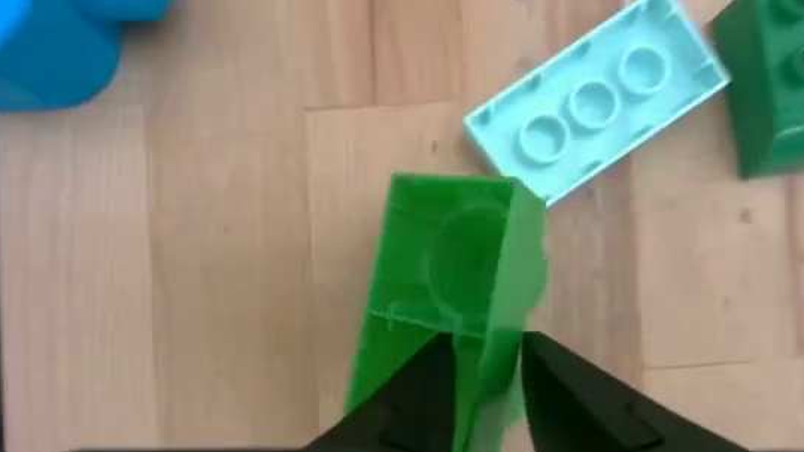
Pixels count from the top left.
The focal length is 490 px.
Q: Distance and direction, both horizontal and vertical, from the gripper's aim to the green brick at (460, 263) (cm)?
A: 0.6 cm to the left, 2.1 cm up
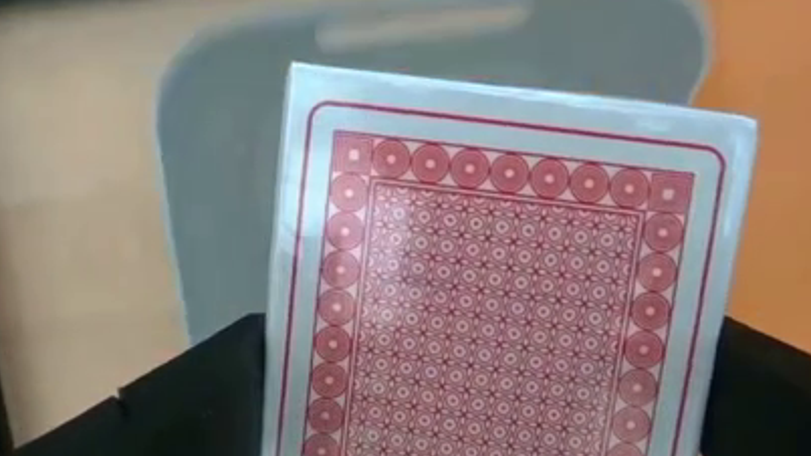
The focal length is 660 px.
Q: Distance and direction, both horizontal and vertical, from the gripper's aim to the red-backed card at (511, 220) (cm)?
A: 0.3 cm to the right, 2.5 cm up
